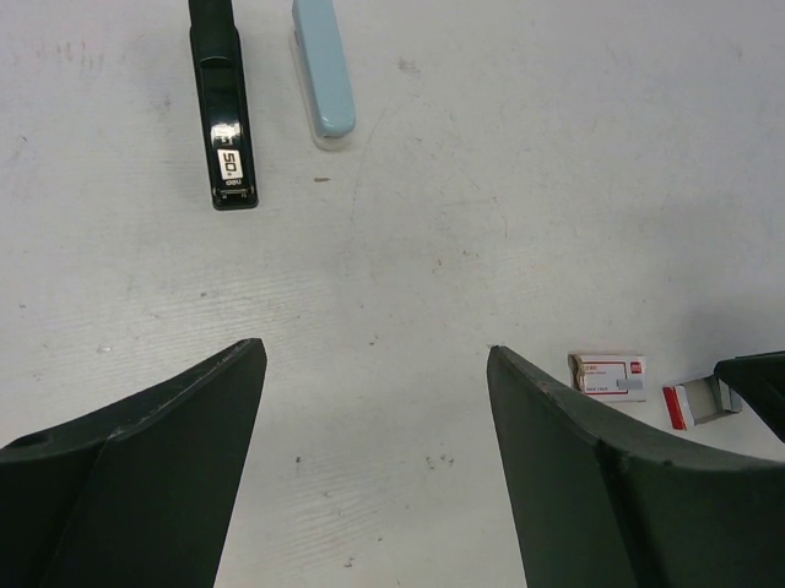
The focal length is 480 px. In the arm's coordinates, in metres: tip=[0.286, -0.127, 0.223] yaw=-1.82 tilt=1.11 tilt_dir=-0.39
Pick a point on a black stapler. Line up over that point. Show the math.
Black stapler: pixel (223, 123)
Spot straight below the gripper: (308, 379)
Gap right in the picture ≈ -0.068 m
Gap up in the picture ≈ 0.166 m
Picture right, in the arm's axes = (cos(yaw), sin(yaw)) = (cos(-1.82), sin(-1.82)) = (-0.247, -0.969)
Picture up, in the arm's axes = (-sin(yaw), cos(yaw)) = (0.969, -0.247)
Move = gap right × picture right + gap up × picture up = -0.068 × (-0.247, -0.969) + 0.166 × (0.969, -0.247) = (0.178, 0.025) m
Target = tip + move = (0.286, -0.127) + (0.178, 0.025) = (0.464, -0.102) m
Distance to move = √(0.178² + 0.025²) = 0.180 m
Lined up before the move (within 0.02 m)? 0.180 ≥ 0.02, so no
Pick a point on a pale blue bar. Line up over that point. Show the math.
Pale blue bar: pixel (325, 74)
Spot straight below the gripper: (308, 379)
Gap right in the picture ≈ -0.003 m
Gap up in the picture ≈ 0.212 m
Picture right, in the arm's axes = (cos(yaw), sin(yaw)) = (cos(-1.82), sin(-1.82)) = (-0.247, -0.969)
Picture up, in the arm's axes = (-sin(yaw), cos(yaw)) = (0.969, -0.247)
Move = gap right × picture right + gap up × picture up = -0.003 × (-0.247, -0.969) + 0.212 × (0.969, -0.247) = (0.206, -0.049) m
Target = tip + move = (0.286, -0.127) + (0.206, -0.049) = (0.492, -0.176) m
Distance to move = √(0.206² + (-0.049)²) = 0.212 m
Lined up before the move (within 0.02 m)? 0.212 ≥ 0.02, so no
